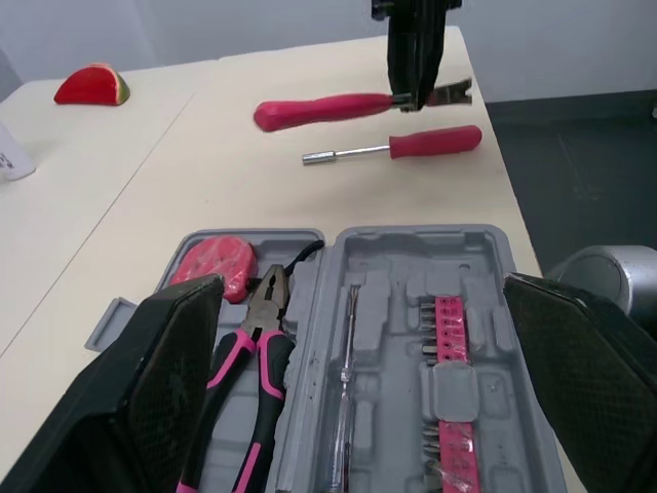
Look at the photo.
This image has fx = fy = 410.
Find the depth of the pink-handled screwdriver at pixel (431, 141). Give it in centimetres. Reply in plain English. The estimated depth of the pink-handled screwdriver at pixel (431, 141) from the camera is 38.0 centimetres.
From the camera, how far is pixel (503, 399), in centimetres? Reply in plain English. Pixel (503, 399) has a depth from the camera of 21.5 centimetres.
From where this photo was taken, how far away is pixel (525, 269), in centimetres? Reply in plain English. The depth of pixel (525, 269) is 27.7 centimetres.
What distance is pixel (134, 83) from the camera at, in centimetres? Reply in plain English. The camera sees pixel (134, 83) at a depth of 66.6 centimetres.
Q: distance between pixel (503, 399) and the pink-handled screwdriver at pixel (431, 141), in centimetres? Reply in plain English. The straight-line distance between pixel (503, 399) and the pink-handled screwdriver at pixel (431, 141) is 24.4 centimetres.
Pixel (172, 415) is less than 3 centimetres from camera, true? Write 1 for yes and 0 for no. 0
